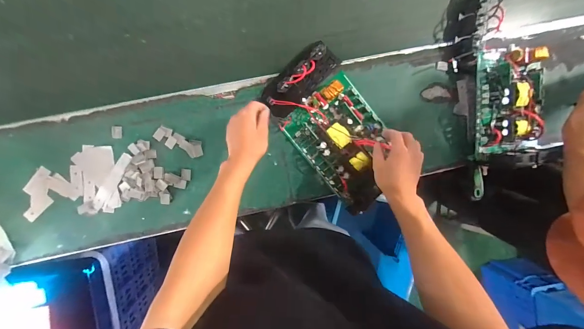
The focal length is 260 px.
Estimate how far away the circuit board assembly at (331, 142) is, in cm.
56.9
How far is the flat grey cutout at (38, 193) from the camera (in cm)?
52.9
